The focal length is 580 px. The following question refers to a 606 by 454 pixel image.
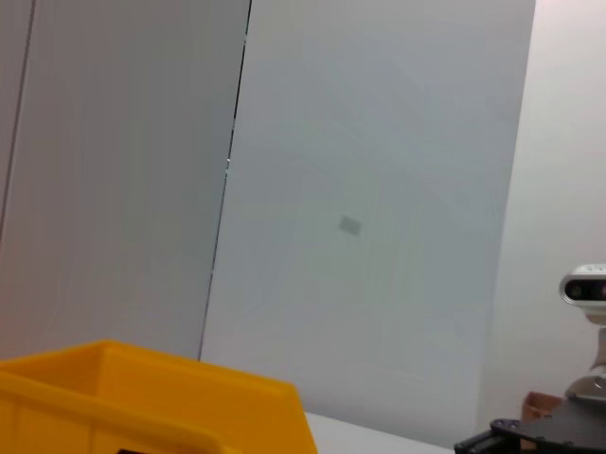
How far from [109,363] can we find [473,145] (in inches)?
21.47

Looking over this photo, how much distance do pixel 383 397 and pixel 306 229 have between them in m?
0.261

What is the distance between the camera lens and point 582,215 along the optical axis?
2384 millimetres

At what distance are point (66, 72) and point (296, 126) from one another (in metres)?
0.388

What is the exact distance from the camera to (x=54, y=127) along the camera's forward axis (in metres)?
0.524

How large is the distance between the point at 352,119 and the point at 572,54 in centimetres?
197.9

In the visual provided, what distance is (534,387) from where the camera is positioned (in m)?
2.474

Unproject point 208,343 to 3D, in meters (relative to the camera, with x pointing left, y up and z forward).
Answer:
(0.133, -0.174, 0.876)

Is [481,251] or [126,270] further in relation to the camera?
[481,251]

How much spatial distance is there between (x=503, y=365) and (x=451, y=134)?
195.8 centimetres

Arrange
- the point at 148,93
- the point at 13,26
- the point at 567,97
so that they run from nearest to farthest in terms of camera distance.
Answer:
the point at 13,26, the point at 148,93, the point at 567,97

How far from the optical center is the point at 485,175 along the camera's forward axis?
2.571 ft

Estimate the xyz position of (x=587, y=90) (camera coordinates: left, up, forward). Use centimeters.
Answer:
(-118.7, 57.0, 237.6)

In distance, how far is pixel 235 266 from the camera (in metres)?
0.871

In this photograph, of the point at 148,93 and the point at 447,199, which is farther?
the point at 447,199

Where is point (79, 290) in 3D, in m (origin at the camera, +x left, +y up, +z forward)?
(0.219, -0.062, 0.586)

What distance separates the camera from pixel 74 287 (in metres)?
0.579

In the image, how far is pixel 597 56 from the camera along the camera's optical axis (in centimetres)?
238.7

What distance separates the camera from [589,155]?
237.2 cm

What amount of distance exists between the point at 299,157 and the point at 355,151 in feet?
0.274

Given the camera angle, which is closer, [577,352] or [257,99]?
[257,99]

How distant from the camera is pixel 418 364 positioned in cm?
79.5

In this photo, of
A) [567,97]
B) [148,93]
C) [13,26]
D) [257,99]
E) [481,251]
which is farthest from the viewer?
[567,97]
